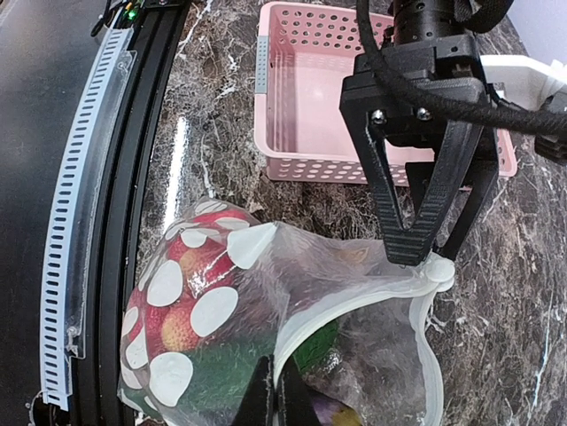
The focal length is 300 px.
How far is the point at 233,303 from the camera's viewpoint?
13.6 cm

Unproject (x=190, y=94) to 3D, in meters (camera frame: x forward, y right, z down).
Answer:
(0.351, -0.107, -0.149)

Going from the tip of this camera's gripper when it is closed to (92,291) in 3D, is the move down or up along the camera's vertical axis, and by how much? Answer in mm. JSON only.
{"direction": "down", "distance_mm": 34}

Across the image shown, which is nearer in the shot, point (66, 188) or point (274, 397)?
point (274, 397)

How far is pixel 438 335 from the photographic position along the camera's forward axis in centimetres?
30.1

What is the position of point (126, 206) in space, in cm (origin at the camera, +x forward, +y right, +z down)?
(31.2, -16.6, -0.8)

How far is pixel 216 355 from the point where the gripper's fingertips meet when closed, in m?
0.040

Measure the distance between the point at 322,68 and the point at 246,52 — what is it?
10.5 centimetres

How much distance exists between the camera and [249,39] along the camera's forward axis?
1.248ft

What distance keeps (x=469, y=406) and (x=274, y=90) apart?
1.564 ft

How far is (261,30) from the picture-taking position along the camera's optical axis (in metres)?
0.282

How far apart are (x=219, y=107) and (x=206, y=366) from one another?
0.996 feet

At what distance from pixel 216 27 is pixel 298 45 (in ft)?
0.420

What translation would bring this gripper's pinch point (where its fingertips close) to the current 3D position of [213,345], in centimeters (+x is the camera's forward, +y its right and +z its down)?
(3.2, -2.8, 0.7)

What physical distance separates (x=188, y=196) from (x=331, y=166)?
0.508 ft

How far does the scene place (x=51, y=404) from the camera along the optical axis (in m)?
0.245

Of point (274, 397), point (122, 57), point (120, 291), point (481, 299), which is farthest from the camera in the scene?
point (122, 57)

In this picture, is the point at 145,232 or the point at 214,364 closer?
the point at 214,364

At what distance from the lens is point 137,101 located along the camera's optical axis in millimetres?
344

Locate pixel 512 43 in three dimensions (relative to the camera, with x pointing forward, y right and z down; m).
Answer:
(0.449, 0.519, -0.370)

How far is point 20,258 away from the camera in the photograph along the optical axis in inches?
11.17

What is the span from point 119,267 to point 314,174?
0.755ft

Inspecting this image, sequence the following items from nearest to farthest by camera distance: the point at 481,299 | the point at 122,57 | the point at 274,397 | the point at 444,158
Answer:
1. the point at 274,397
2. the point at 444,158
3. the point at 481,299
4. the point at 122,57

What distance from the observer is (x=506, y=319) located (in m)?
0.310

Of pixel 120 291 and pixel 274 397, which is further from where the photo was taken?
pixel 120 291

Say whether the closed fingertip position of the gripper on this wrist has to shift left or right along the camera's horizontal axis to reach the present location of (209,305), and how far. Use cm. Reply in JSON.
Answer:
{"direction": "left", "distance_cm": 3.2}

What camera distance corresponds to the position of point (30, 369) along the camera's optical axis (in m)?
0.252
